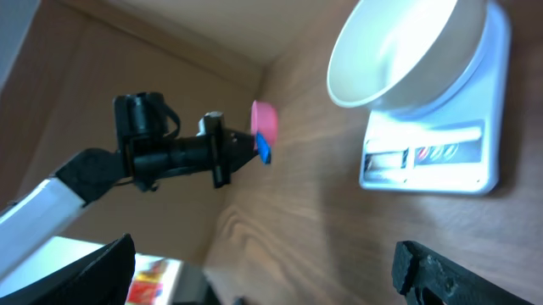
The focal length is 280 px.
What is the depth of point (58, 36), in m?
0.851
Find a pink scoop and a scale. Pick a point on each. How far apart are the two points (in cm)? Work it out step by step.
Pink scoop: at (265, 123), depth ≈ 39.1 cm
Scale: at (430, 149), depth ≈ 27.6 cm
Offset in the image plane ≈ 17.2 cm
Depth offset = 39.1 - 27.6 = 11.5 cm
Straight-line distance = √(offset in the image plane² + depth offset²) = √(17.2² + 11.5²) = 20.7 cm
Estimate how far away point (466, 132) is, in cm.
24.7
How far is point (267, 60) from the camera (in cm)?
102.6
